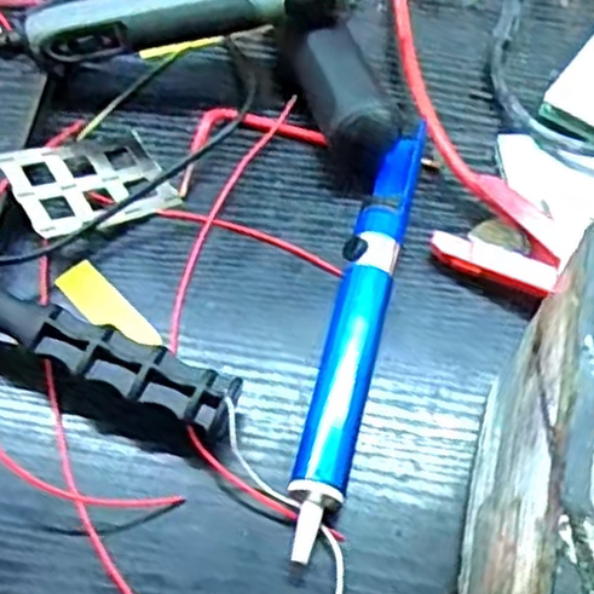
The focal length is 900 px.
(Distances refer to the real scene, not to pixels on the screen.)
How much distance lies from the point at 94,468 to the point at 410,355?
125mm

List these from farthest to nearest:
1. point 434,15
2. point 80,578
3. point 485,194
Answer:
point 434,15 > point 485,194 > point 80,578

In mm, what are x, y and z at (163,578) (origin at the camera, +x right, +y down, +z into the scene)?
(-45, 95, 296)

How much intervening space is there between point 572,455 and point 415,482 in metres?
0.11

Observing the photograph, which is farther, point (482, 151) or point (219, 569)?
point (482, 151)

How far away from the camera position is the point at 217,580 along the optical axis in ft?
0.97

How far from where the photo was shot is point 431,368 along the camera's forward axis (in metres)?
0.34

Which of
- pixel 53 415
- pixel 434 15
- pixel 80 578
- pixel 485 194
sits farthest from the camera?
pixel 434 15

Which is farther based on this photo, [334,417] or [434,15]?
[434,15]

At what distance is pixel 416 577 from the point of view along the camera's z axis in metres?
0.30

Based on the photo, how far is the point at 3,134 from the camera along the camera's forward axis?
37.3 centimetres

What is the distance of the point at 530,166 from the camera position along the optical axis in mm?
386

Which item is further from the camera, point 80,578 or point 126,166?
point 126,166

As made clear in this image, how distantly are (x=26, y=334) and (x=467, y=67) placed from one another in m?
0.24

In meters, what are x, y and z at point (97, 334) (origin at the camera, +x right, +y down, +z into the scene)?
(-0.070, 0.013, 0.315)

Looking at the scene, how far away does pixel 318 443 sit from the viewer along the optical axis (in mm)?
309

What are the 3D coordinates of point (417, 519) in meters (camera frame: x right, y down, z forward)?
(0.042, 0.078, 0.310)

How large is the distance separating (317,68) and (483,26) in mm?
111

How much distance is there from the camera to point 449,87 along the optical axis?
420 mm

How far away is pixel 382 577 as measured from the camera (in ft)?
0.98

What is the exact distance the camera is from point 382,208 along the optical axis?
0.35 metres

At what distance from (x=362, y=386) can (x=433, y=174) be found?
4.60 inches

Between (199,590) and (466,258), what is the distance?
16.5cm
